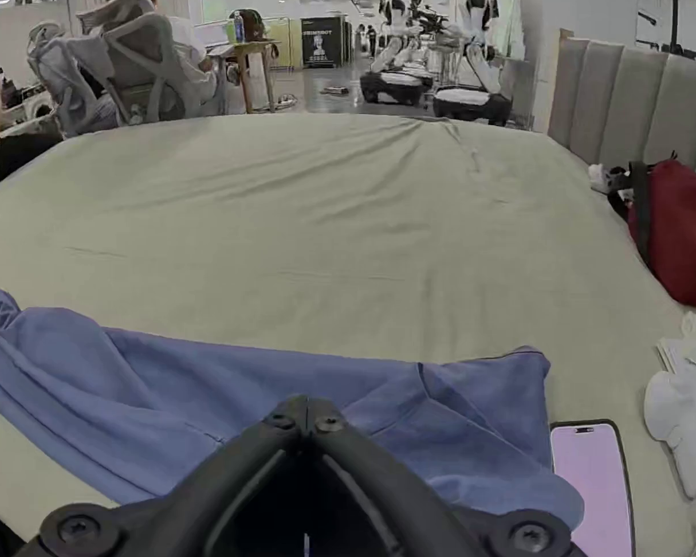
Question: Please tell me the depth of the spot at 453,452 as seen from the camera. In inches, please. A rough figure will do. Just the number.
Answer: 7

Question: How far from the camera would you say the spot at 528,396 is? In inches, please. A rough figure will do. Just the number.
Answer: 8

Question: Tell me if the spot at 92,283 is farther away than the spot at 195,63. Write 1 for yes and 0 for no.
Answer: 0

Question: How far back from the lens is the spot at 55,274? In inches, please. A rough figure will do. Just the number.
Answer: 13

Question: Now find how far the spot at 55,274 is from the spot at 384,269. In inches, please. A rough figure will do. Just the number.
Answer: 18

